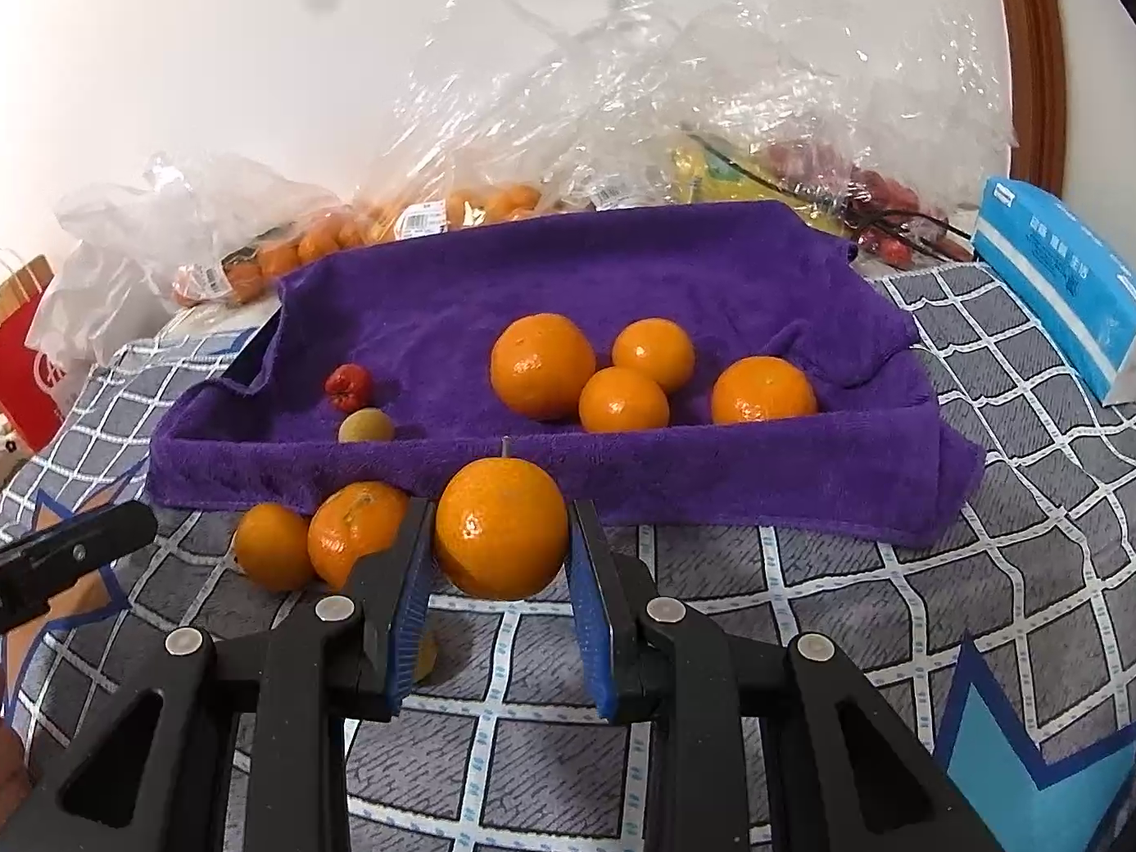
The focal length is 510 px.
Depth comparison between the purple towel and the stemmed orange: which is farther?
the purple towel
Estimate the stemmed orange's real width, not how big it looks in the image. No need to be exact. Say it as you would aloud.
one inch
